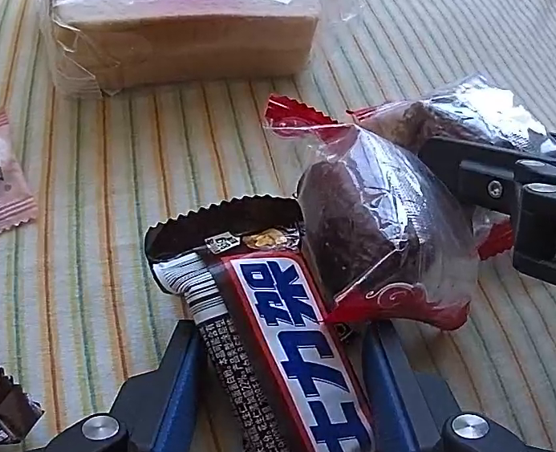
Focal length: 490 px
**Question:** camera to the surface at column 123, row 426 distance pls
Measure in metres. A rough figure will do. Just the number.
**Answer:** 0.08

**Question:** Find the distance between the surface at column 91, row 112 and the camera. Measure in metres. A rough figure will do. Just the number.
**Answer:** 0.16

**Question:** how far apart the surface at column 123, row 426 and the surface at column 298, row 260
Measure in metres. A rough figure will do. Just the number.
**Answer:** 0.06

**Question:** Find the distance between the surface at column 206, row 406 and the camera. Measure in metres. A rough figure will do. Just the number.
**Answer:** 0.11

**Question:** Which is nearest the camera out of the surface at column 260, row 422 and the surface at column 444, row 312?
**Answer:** surface at column 260, row 422

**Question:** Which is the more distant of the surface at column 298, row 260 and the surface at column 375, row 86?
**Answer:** surface at column 375, row 86

